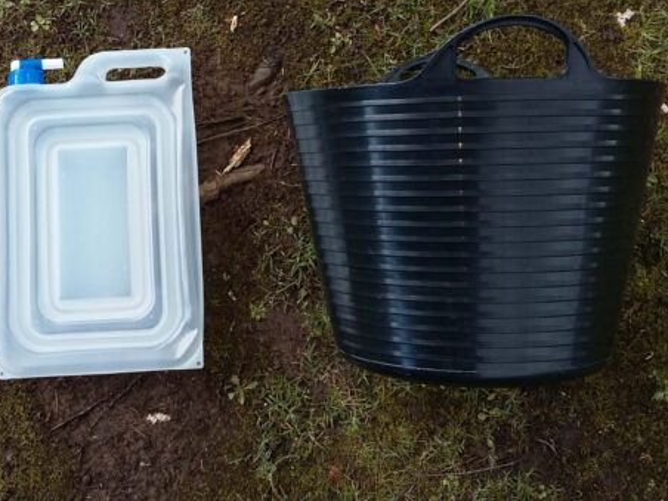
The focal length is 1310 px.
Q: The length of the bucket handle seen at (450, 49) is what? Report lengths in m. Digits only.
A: 0.16
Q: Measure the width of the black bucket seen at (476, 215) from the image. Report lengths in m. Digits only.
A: 0.38
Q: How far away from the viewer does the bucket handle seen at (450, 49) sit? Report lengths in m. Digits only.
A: 1.33
